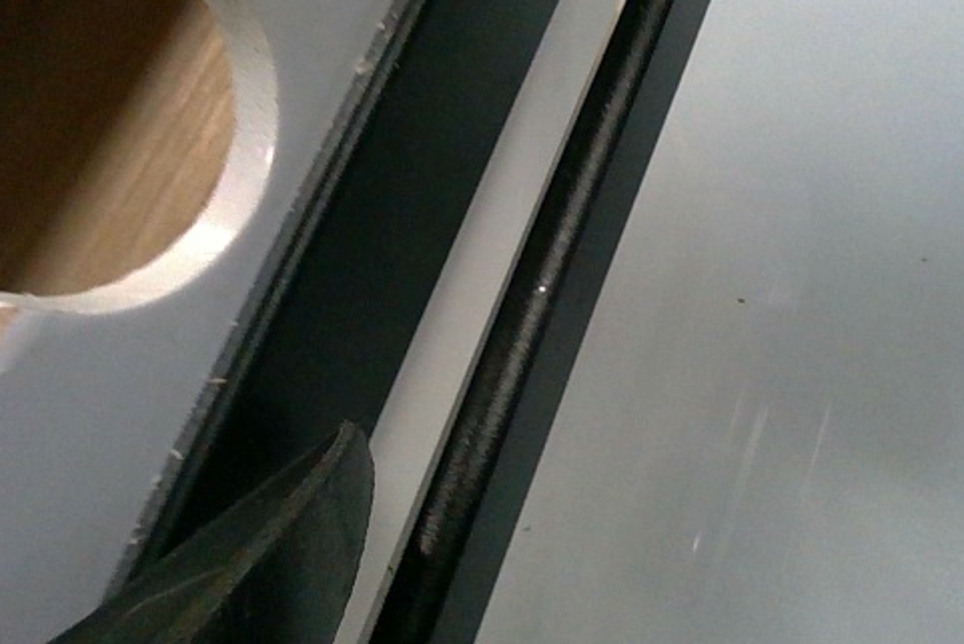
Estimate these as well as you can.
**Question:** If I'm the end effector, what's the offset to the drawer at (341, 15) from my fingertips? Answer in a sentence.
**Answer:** Getting the fingertips onto the drawer at (341, 15) requires moving 3.8 centimetres to the left, 5.1 centimetres up and 1.7 centimetres forward.

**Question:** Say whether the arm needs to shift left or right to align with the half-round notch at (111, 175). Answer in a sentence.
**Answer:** Relative to the gripper, the half-round notch at (111, 175) is on the left.

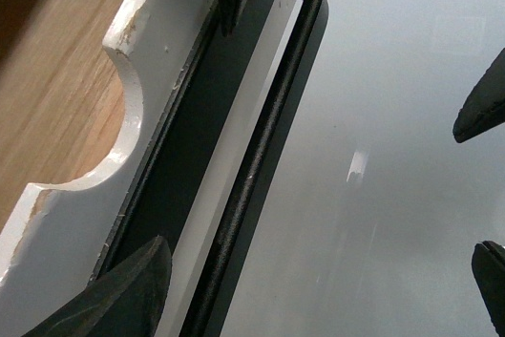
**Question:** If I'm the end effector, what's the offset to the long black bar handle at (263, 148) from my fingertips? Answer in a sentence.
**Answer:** Getting the fingertips onto the long black bar handle at (263, 148) requires moving 1.5 centimetres to the left, 1.9 centimetres up and 2.3 centimetres forward.

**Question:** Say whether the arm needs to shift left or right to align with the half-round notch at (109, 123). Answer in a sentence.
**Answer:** Relative to the gripper, the half-round notch at (109, 123) is on the left.

